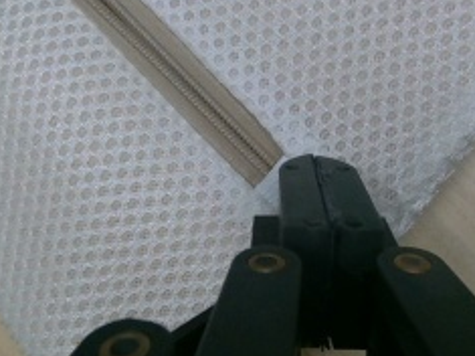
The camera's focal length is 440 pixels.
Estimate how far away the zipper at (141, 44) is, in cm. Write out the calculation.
Actual span ≈ 1.4 cm
Edge pixels: (127, 58), (164, 23)
Span in pixels = √((164 − 127)² + (58 − 23)²) = 51 px
Distance from the camera = focal length × actual span / span in pixels = 440 × 1.4 / 51 = 12.1 cm
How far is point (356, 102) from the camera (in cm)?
11.2
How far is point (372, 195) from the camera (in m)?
0.108
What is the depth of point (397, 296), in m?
0.061
